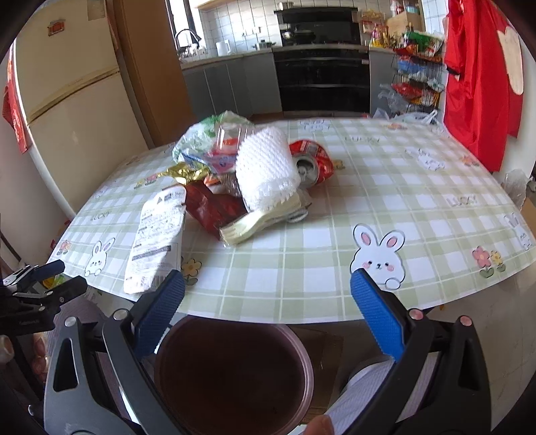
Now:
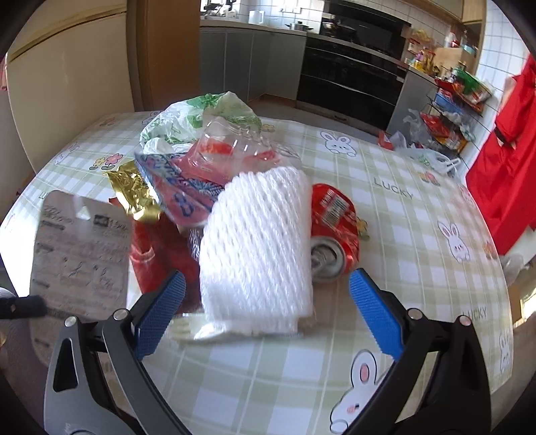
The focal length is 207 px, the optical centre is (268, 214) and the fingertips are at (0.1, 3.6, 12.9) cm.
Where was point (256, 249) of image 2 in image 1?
[263, 163]
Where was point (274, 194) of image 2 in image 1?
[266, 137]
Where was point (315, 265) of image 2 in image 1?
[301, 173]
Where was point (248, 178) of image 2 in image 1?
[252, 136]
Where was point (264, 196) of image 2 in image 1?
[261, 140]
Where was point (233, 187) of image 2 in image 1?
[245, 144]
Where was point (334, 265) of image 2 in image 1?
[313, 172]
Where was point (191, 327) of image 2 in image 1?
[237, 230]
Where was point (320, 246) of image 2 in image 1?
[301, 161]
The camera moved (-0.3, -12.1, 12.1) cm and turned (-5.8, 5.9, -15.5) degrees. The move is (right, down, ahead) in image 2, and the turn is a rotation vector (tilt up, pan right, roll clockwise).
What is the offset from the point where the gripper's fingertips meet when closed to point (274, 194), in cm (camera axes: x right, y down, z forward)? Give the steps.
Match in image 1: (266, 137)
Lens distortion: too large to triangulate
Depth ≈ 14.0 cm
Right of the camera = (x − centre x) × depth / focal length = (274 − 268) × 14.0 / 207 = 0.4 cm
Down from the camera = (y − centre y) × depth / focal length = (194 − 214) × 14.0 / 207 = -1.4 cm
From the fingertips = (right, down, depth) − fingertips = (0.4, -1.4, 14.0) − (0.1, 3.6, 12.9) = (0.3, -5.0, 1.1) cm
Would the fingertips close on that exact spot? no
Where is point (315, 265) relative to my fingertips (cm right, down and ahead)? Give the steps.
Match in image 1: (301, 173)
Lens distortion: small
Corrected for the turn = (301, 173) rotated by (5.8, -5.9, 15.5) degrees = (293, 159)
Disparity in y = 159 − 265 = -106 px
Pixels from centre = 159 − 214 = -55 px
Depth = (focal length × move down − pixels from centre × move ahead) / disparity = (207 × (-12.1) − (-55) × 12.1) / (-106) = (-2504.7 − (-665.5)) / (-106) = -1839.2 / (-106) = 17.4 cm
Right of the camera ≈ 4.1 cm
Down from the camera ≈ 4.5 cm
From the fingertips = (right, down, depth) − fingertips = (4.1, 4.5, 17.4) − (0.1, 3.6, 12.9) = (4.0, 0.9, 4.5) cm
Would the fingertips close on that exact spot? no
